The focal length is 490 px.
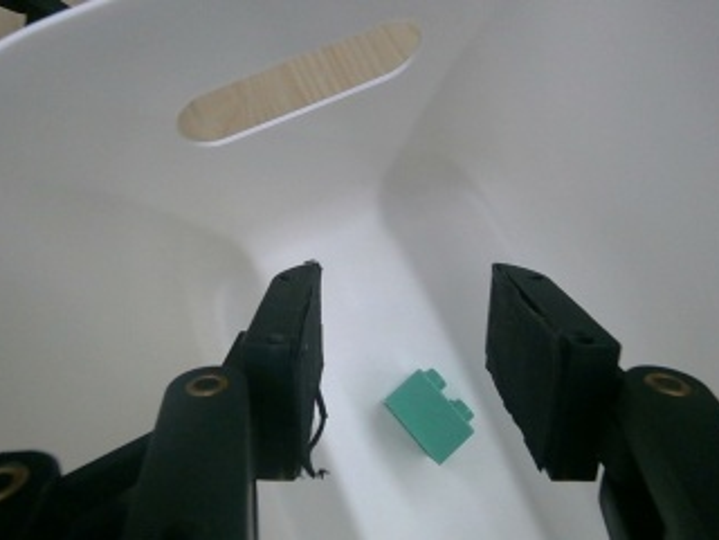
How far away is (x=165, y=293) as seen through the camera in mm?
195

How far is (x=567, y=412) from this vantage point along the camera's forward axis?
0.073 m

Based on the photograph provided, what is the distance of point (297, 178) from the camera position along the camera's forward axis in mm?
206

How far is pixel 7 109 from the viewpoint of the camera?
113 mm

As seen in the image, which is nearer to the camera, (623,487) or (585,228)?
(623,487)

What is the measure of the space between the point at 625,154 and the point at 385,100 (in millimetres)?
85

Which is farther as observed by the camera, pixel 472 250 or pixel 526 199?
pixel 472 250

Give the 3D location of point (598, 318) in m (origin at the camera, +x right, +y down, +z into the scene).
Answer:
(0.104, 0.021, 0.210)

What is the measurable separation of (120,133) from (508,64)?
0.428 feet

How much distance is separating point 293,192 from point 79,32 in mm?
109

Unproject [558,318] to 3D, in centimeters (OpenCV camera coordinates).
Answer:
(3.2, 0.8, 7.7)

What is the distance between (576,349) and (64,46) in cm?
12.5

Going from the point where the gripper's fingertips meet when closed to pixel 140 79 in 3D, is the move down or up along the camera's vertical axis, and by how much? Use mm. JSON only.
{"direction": "up", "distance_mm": 59}

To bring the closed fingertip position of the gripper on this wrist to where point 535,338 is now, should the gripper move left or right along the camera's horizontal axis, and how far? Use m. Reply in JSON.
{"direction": "right", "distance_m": 0.019}

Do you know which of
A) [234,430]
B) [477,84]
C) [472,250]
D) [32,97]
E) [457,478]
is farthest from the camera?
[472,250]

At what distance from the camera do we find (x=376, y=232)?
9.53 inches

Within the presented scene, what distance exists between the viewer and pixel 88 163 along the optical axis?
0.463 ft

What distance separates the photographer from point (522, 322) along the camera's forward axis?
0.084 metres

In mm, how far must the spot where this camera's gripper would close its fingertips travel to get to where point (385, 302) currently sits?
120

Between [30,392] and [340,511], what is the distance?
0.140 m

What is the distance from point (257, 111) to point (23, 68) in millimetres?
170

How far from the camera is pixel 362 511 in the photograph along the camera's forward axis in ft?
0.673

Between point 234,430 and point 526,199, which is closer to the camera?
point 234,430

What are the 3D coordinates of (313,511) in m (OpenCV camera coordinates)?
(-0.019, 0.102, 0.206)

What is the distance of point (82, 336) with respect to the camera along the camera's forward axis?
0.437 ft

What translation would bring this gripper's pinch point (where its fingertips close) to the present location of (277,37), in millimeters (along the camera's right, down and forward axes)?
(-32, -73, 23)

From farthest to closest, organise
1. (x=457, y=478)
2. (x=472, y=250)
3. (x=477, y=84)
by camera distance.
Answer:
(x=472, y=250), (x=457, y=478), (x=477, y=84)
